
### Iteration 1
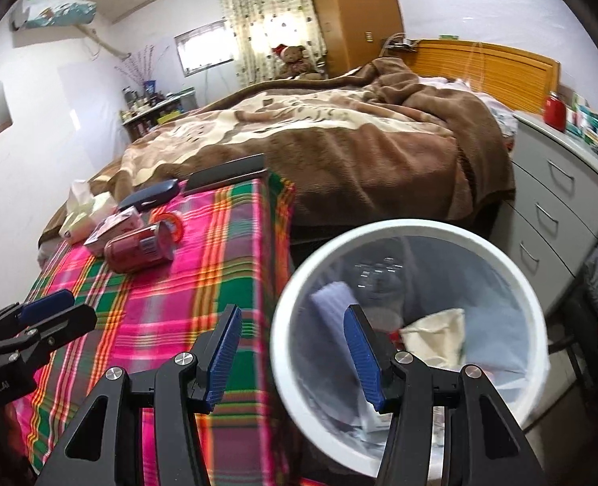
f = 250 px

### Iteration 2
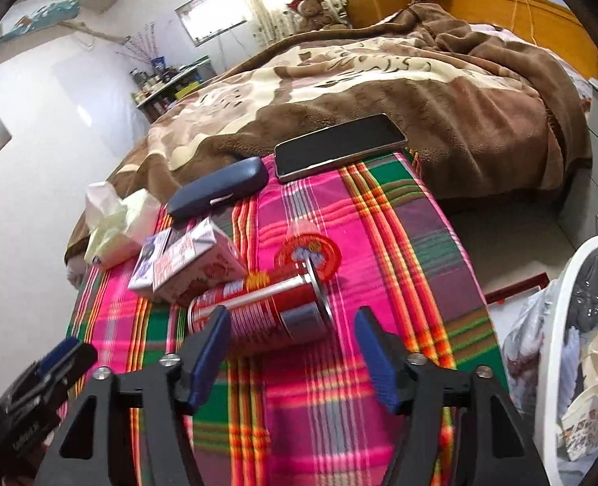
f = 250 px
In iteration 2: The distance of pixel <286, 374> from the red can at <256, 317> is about 53 millimeters.
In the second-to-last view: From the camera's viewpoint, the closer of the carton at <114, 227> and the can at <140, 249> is the can.
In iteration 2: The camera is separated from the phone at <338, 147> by 268 millimeters.
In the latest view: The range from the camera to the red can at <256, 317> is 132 millimeters.
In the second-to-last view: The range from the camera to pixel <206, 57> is 1893 millimeters.
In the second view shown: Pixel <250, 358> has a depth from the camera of 165 millimeters.
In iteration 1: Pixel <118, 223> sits 283 millimeters from the camera.
